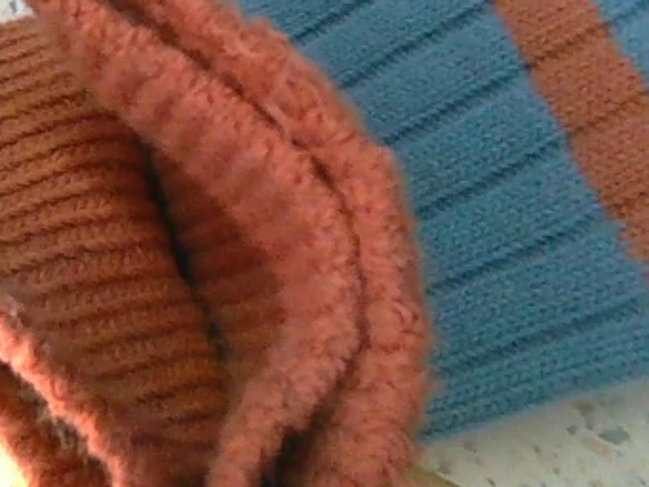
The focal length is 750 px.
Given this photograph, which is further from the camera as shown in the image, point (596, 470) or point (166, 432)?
point (596, 470)

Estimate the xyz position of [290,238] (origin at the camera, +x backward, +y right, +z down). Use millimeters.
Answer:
(-60, -3, 0)

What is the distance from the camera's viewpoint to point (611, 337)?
0.303 feet

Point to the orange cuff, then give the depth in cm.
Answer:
[185,282], 7.1 cm

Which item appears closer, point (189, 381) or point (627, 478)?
point (189, 381)

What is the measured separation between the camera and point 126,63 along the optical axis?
59 millimetres

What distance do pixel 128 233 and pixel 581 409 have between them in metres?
0.063

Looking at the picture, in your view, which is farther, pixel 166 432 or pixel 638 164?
pixel 638 164

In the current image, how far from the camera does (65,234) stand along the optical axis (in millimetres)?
67

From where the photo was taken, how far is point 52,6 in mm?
59

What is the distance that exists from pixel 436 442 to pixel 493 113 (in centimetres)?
4.5

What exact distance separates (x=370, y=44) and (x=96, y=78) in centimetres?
5.1

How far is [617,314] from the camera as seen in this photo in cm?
9.2

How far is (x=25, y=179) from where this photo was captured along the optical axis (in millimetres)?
68

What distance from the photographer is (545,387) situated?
9.4 centimetres

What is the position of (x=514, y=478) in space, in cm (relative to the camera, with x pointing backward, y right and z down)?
(-10.3, 2.4, 3.0)

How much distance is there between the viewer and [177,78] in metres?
0.058
